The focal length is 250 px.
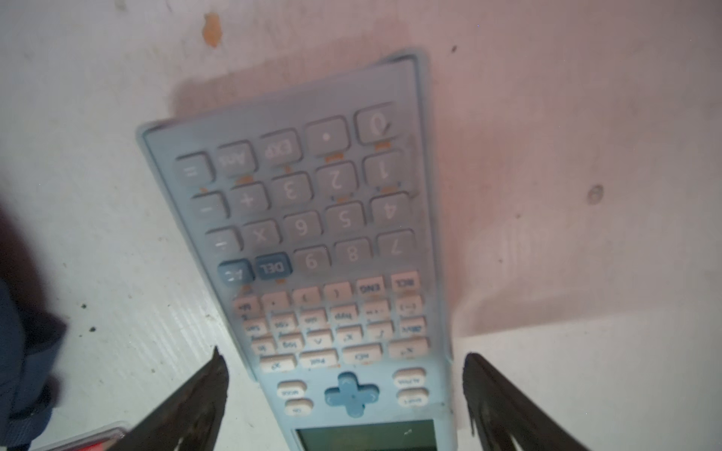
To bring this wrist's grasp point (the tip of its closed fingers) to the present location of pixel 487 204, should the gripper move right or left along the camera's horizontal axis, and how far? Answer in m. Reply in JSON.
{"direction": "right", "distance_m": 0.046}

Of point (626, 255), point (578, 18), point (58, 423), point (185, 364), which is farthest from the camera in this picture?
point (58, 423)

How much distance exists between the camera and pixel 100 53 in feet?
0.25

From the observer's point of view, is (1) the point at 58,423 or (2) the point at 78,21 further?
(1) the point at 58,423

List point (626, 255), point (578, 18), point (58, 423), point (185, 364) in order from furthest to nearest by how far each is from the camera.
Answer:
point (58, 423) → point (185, 364) → point (626, 255) → point (578, 18)

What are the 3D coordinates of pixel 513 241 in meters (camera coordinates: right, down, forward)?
(0.058, 0.005, 0.091)

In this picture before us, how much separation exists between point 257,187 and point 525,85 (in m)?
0.08

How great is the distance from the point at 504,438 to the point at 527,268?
0.174 ft

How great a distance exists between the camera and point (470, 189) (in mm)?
85

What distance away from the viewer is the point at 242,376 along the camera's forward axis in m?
0.12

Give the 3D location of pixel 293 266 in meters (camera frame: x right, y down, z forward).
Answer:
(-0.018, 0.012, 0.080)

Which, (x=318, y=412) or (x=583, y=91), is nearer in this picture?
(x=583, y=91)

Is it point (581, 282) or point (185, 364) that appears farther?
point (185, 364)

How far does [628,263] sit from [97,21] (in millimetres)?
188

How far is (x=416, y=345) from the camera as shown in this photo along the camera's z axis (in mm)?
89

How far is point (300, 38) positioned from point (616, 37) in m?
0.09

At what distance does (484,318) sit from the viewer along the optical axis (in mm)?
104

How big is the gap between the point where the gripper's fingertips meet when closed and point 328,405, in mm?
18

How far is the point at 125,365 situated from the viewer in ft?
0.41

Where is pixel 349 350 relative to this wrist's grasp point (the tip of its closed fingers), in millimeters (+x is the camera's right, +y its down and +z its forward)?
(-1, -9, -5)

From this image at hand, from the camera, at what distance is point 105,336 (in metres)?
0.12

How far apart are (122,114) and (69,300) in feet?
0.29

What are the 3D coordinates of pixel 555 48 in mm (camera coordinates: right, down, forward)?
(57, -46, 70)

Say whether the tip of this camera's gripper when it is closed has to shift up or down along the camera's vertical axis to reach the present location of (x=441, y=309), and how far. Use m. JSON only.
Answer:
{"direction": "up", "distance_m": 0.024}

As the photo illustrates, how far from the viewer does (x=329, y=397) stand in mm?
97

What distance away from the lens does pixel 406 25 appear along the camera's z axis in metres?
0.07
